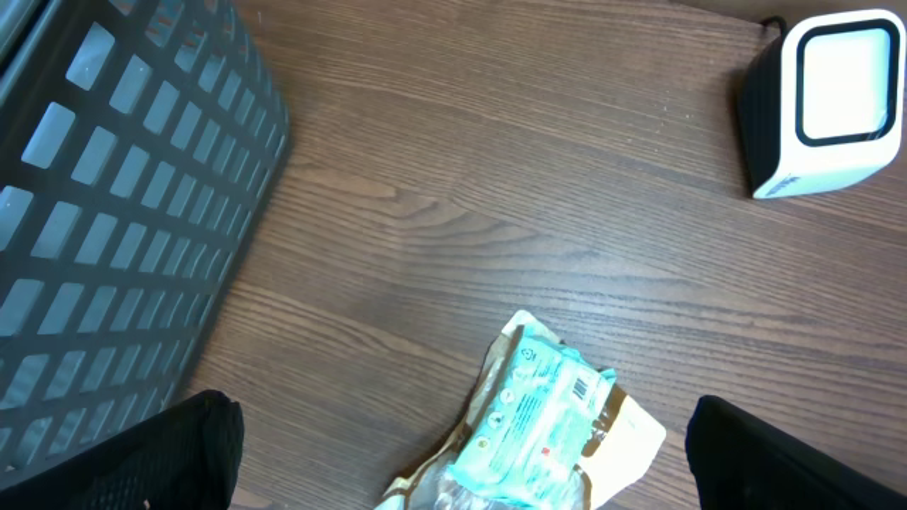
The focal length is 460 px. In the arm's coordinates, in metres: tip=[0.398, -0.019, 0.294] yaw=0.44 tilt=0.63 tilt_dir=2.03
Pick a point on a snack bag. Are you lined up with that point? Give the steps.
Snack bag: pixel (546, 434)
Where the gripper would land if it went straight down: (459, 358)
Gap right in the image ≈ 0.063 m
Gap up in the image ≈ -0.052 m
Image right, in the arm's axes = (cos(yaw), sin(yaw)) = (cos(0.44), sin(0.44)) = (0.905, 0.426)
Image up, in the arm's axes = (-sin(yaw), cos(yaw)) = (-0.426, 0.905)
Move = gap right * image right + gap up * image up = 0.063 * (0.905, 0.426) + (-0.052) * (-0.426, 0.905) = (0.079, -0.020) m
New position = tip + move = (0.398, -0.019) + (0.079, -0.020) = (0.477, -0.039) m
Distance to move = sqrt(0.079^2 + (-0.020)^2) = 0.081 m
Lined up (within 0.02 m)? 0.081 >= 0.02, so no
